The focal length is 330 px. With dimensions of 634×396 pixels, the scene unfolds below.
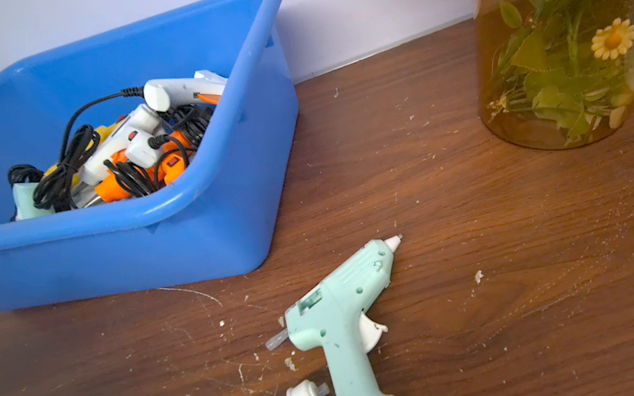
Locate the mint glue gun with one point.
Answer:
[341, 325]

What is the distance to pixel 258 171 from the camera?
1.068 feet

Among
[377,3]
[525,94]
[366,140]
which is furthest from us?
[377,3]

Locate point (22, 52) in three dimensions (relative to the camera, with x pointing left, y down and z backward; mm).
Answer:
(356, -162, -501)

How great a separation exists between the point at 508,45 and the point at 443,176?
4.59 inches

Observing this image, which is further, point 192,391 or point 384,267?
point 192,391

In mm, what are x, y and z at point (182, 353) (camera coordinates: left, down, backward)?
(117, 131, -310)

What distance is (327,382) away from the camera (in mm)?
237

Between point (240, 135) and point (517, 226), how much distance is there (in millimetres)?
241

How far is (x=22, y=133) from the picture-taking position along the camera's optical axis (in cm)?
51.0

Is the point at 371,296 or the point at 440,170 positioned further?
the point at 440,170

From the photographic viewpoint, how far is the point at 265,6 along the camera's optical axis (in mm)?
365

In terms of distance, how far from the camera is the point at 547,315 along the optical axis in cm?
20.5

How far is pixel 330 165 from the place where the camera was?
1.280 ft

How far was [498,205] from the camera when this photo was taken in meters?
0.276

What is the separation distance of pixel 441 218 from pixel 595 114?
0.157 m

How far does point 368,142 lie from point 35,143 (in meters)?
0.446

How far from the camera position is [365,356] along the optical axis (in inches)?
8.59
